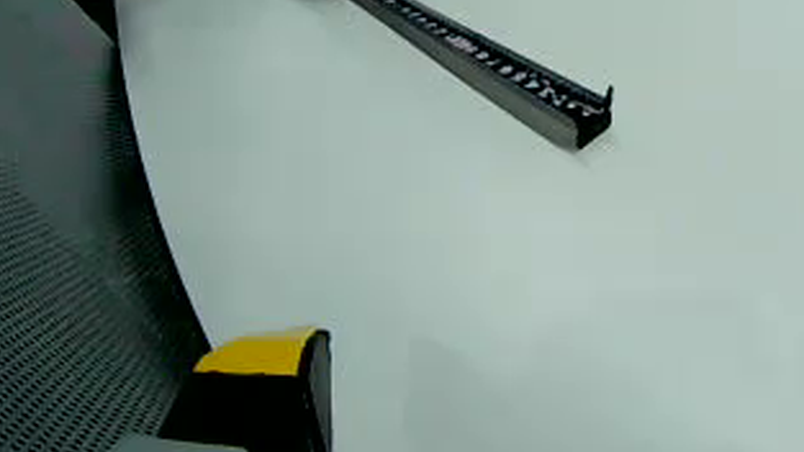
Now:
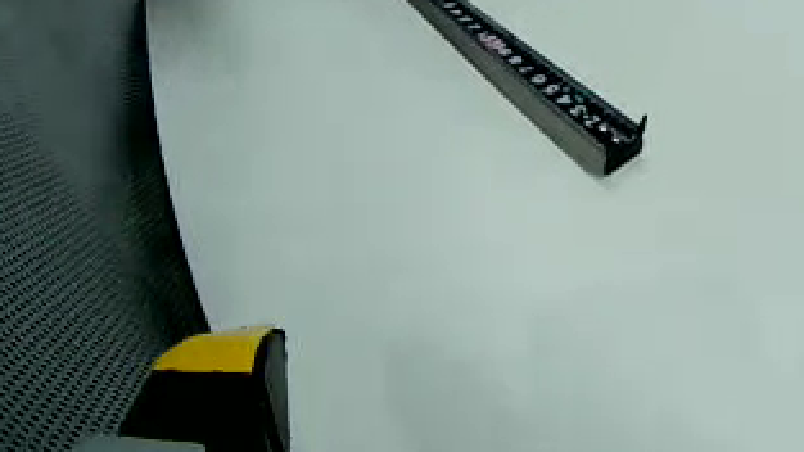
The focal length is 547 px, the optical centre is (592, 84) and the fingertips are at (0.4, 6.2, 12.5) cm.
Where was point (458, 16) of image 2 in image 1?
[424, 24]
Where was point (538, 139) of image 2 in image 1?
[510, 125]
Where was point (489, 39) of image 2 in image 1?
[455, 40]
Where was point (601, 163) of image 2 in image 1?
[573, 138]
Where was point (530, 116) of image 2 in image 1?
[500, 104]
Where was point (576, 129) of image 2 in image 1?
[546, 110]
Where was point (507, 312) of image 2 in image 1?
[497, 308]
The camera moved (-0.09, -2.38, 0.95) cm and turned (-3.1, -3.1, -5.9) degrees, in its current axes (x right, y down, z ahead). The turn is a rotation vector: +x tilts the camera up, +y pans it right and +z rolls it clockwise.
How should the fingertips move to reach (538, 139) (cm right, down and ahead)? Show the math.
Same point in image 1: (510, 125)
Lens distortion: small
Corrected for the turn = (510, 125) rotated by (3.1, 3.1, 5.9) degrees = (538, 88)
Disparity in y = 88 - 139 = -51 px
Pixels from centre = 88 - 84 = 4 px
Depth = (focal length * move down - pixels from centre * move ahead) / disparity = (547 * (-2.38) - 4 * 0.95) / (-51) = (-1301.86 - 3.8) / (-51) = -1305.66 / (-51) = 25.6 cm
Right of the camera = (x - centre x) * depth / focal length = (538 - 592) * 25.6 / 547 = -2.5 cm
Down from the camera = (y - centre y) * depth / focal length = (139 - 84) * 25.6 / 547 = 2.6 cm
Offset = (right, down, depth) - fingertips = (-2.5, 2.6, 25.6) - (0.4, 6.2, 12.5) = (-2.9, -3.6, 13.1) cm
Between the fingers? no
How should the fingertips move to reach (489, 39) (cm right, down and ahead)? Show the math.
Same point in image 1: (455, 40)
Lens distortion: small
Corrected for the turn = (455, 40) rotated by (3.1, 3.1, 5.9) degrees = (492, -2)
Disparity in y = -2 - 39 = -41 px
Pixels from centre = -2 - 84 = -86 px
Depth = (focal length * move down - pixels from centre * move ahead) / disparity = (547 * (-2.38) - (-86) * 0.95) / (-41) = (-1301.86 - (-81.7)) / (-41) = -1220.16 / (-41) = 29.8 cm
Right of the camera = (x - centre x) * depth / focal length = (489 - 592) * 29.8 / 547 = -5.6 cm
Down from the camera = (y - centre y) * depth / focal length = (39 - 84) * 29.8 / 547 = -2.5 cm
Offset = (right, down, depth) - fingertips = (-5.6, -2.5, 29.8) - (0.4, 6.2, 12.5) = (-6.0, -8.7, 17.3) cm
Between the fingers? no
